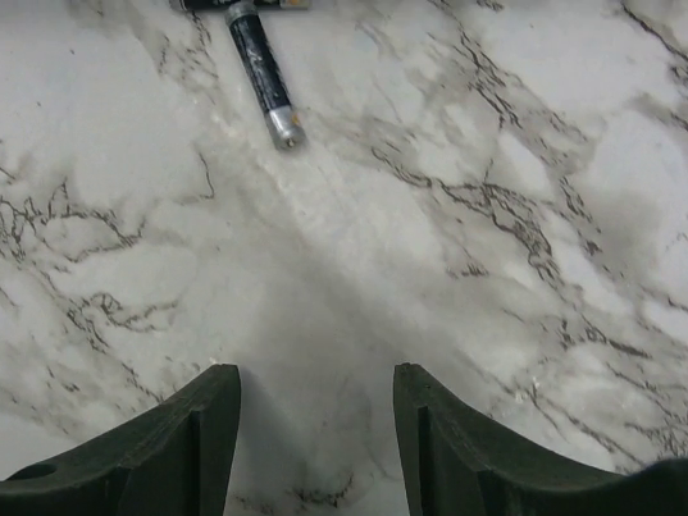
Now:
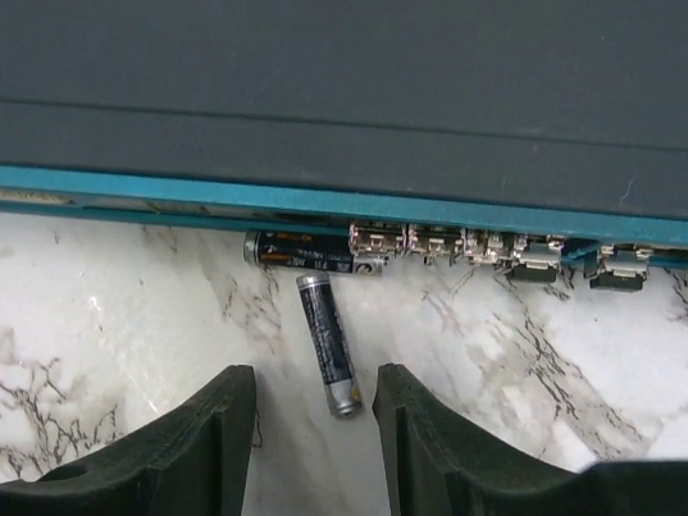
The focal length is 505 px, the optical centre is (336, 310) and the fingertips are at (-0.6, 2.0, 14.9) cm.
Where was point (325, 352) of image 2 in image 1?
[260, 80]
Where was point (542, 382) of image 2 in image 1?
[483, 96]
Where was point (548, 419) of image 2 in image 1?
[493, 132]
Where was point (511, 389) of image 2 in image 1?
[453, 107]
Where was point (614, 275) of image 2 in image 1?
out of view
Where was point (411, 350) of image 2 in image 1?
[350, 81]
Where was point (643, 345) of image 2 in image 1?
[581, 46]
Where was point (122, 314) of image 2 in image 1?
[58, 86]
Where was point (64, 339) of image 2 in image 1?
[4, 120]
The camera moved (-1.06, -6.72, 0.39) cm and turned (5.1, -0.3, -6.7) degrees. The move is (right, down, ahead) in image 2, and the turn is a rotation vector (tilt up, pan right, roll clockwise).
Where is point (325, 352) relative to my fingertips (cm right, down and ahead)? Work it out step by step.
Same point in image 1: (260, 80)
Lens distortion: small
Corrected for the turn = (260, 80) rotated by (-5.1, 0.3, 6.7) degrees = (289, 126)
Disparity in y = 126 − 352 = -226 px
Pixels from centre = 126 − 310 = -184 px
Depth = (focal length × move down − pixels from centre × move ahead) ÷ disparity = (505 × (-6.72) − (-184) × 0.39) ÷ (-226) = (-3393.6 − (-71.76)) ÷ (-226) = -3321.84 ÷ (-226) = 14.7 cm
Right of the camera = (x − centre x) × depth ÷ focal length = (325 − 336) × 14.7 ÷ 505 = -0.3 cm
Down from the camera = (y − centre y) × depth ÷ focal length = (352 − 310) × 14.7 ÷ 505 = 1.2 cm
Offset = (right, down, depth) − fingertips = (-0.3, 1.2, 14.7) − (-0.6, 2.0, 14.9) = (0.3, -0.8, -0.2) cm
Between the fingers? yes
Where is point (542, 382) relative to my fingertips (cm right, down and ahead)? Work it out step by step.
Same point in image 1: (483, 96)
Lens distortion: small
Corrected for the turn = (483, 96) rotated by (-5.1, 0.3, 6.7) degrees = (502, 165)
Disparity in y = 165 − 382 = -217 px
Pixels from centre = 165 − 310 = -145 px
Depth = (focal length × move down − pixels from centre × move ahead) ÷ disparity = (505 × (-6.72) − (-145) × 0.39) ÷ (-217) = (-3393.6 − (-56.55)) ÷ (-217) = -3337.05 ÷ (-217) = 15.4 cm
Right of the camera = (x − centre x) × depth ÷ focal length = (542 − 336) × 15.4 ÷ 505 = 6.3 cm
Down from the camera = (y − centre y) × depth ÷ focal length = (382 − 310) × 15.4 ÷ 505 = 2.2 cm
Offset = (right, down, depth) − fingertips = (6.3, 2.2, 15.4) − (-0.6, 2.0, 14.9) = (6.9, 0.2, 0.5) cm
Between the fingers? no
